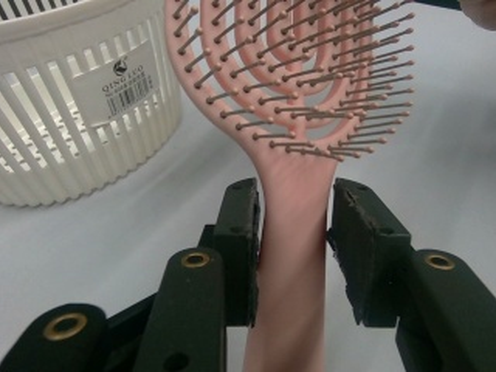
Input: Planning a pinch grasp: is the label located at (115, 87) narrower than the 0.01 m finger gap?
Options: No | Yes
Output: No
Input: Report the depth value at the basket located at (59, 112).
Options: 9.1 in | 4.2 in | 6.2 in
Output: 6.2 in
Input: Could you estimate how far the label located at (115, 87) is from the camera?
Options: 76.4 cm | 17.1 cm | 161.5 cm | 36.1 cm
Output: 17.1 cm
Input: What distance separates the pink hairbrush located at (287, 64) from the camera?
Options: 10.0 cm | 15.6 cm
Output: 10.0 cm
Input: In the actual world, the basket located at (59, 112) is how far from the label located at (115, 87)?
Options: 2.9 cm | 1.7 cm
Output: 2.9 cm
